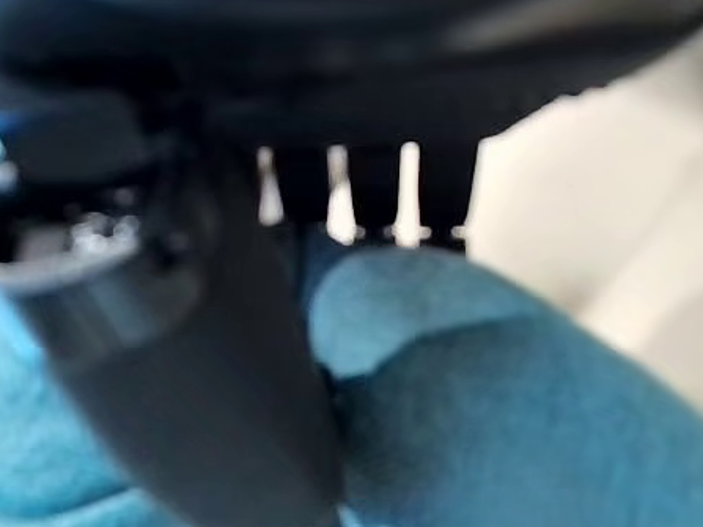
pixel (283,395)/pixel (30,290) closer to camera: pixel (30,290)
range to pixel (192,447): 0.075 metres
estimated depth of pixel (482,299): 0.098 metres
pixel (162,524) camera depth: 0.101 metres
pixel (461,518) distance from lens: 0.090 metres
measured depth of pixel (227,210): 0.062 metres
